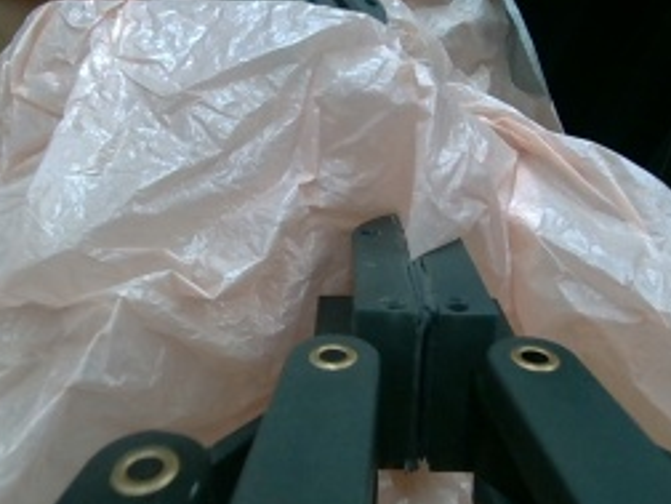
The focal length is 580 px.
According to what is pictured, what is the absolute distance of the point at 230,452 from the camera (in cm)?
6.7

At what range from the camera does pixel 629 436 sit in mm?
59

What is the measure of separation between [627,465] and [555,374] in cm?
1.5

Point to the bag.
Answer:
(118, 174)

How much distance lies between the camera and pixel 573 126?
5.578 feet

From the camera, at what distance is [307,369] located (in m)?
0.072

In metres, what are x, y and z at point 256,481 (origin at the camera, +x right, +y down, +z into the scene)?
(-0.007, 0.021, 0.055)

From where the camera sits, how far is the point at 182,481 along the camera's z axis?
0.186 feet

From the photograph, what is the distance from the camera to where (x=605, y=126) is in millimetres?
1608

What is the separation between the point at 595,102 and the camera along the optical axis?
1.618 meters

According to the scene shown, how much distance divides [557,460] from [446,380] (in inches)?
1.00

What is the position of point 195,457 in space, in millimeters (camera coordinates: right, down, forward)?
(-14, 21, 59)

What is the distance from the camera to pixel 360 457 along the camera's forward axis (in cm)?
5.8
